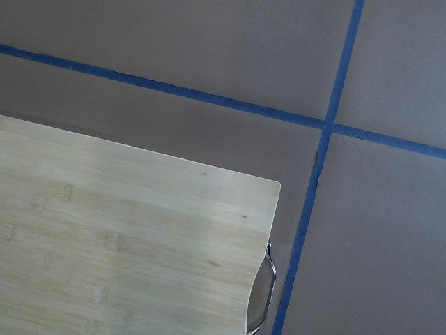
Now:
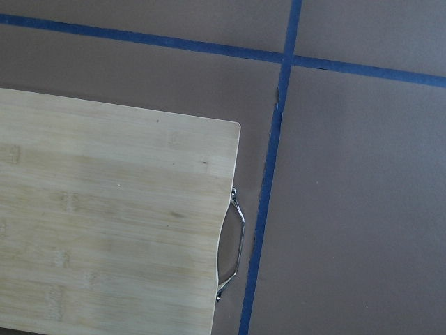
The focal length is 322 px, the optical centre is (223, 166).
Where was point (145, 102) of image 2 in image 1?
[193, 154]
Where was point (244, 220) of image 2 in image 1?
[275, 273]
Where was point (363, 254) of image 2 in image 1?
[385, 315]
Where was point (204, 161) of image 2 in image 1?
[244, 215]
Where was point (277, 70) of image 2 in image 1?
[318, 136]
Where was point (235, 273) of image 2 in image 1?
[263, 323]
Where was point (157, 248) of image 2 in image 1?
[192, 293]
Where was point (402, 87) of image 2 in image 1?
[432, 162]
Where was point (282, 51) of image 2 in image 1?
[324, 118]
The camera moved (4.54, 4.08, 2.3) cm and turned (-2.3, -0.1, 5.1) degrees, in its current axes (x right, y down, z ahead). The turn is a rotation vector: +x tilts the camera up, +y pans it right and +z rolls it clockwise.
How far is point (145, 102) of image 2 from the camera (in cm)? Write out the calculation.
In image 1: (193, 154)
Lens distortion: small
Without the rotation = (193, 154) rotated by (2.3, 0.1, -5.1) degrees = (192, 144)
Shift in x = 192 - 145 = 47 px
Pixels from centre = 192 - 223 = -31 px
Depth = (focal length * move right - pixels from centre * move ahead) / shift = (322 * 4.54 - (-31) * 2.3) / 47 = (1461.88 - (-71.3)) / 47 = 1533.18 / 47 = 32.6 cm
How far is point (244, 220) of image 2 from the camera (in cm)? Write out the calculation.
In image 1: (275, 273)
Lens distortion: small
Without the rotation = (275, 273) rotated by (2.3, 0.1, -5.1) degrees = (284, 254)
Shift in x = 284 - 244 = 40 px
Pixels from centre = 284 - 223 = 61 px
Depth = (focal length * move right - pixels from centre * move ahead) / shift = (322 * 4.54 - 61 * 2.3) / 40 = (1461.88 - 140.3) / 40 = 1321.58 / 40 = 33.0 cm
